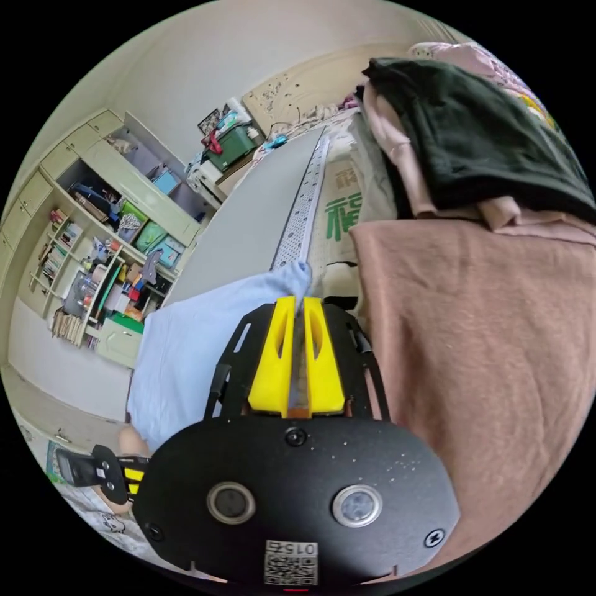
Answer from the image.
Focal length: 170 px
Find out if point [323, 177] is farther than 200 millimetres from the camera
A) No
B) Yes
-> B
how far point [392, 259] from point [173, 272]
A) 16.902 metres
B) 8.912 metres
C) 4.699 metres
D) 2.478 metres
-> D
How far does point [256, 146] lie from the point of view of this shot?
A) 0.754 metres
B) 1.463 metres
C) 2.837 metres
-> B
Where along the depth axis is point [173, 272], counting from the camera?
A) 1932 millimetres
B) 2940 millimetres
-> A
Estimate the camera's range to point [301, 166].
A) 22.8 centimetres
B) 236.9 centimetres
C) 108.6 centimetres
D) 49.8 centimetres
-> D
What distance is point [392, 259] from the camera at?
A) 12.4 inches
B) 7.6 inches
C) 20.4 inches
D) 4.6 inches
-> D
